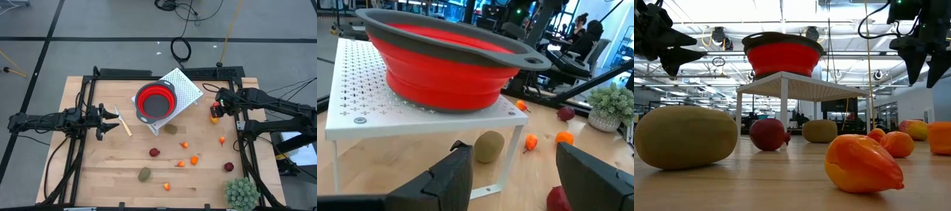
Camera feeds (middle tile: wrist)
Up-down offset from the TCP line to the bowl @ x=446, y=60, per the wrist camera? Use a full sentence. Viewed through the wrist-mounted camera, the bowl @ x=446, y=60 is displaced vertically from the gripper's boresight by 1.4 inches up.
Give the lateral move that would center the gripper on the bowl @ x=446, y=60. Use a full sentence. The side-to-side move that centers the gripper on the bowl @ x=446, y=60 is 2.0 inches left.
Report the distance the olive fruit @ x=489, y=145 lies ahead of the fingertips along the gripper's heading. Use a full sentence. The forward offset of the olive fruit @ x=489, y=145 from the gripper's fingertips along the tool axis is 9.5 inches.
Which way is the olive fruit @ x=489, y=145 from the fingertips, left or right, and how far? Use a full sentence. Measured left/right from the fingertips, the olive fruit @ x=489, y=145 sits 0.8 inches left.
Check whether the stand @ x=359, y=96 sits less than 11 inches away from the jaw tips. yes
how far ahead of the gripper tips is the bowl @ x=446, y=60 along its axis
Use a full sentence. The remaining forward travel before the fingers are even with the bowl @ x=446, y=60 is 3.4 inches.
